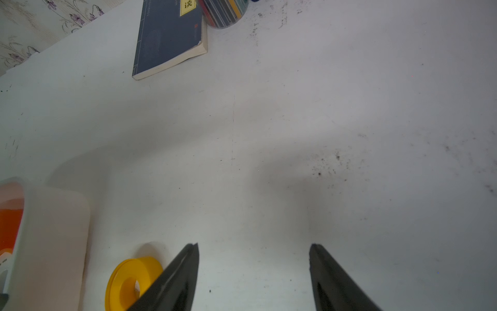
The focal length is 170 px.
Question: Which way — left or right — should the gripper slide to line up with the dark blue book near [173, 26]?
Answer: Left

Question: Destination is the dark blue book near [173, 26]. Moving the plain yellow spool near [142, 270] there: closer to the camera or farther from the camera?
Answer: Farther

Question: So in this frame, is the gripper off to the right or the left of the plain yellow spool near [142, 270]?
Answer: Right

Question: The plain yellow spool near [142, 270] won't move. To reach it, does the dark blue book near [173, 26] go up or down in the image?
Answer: Down

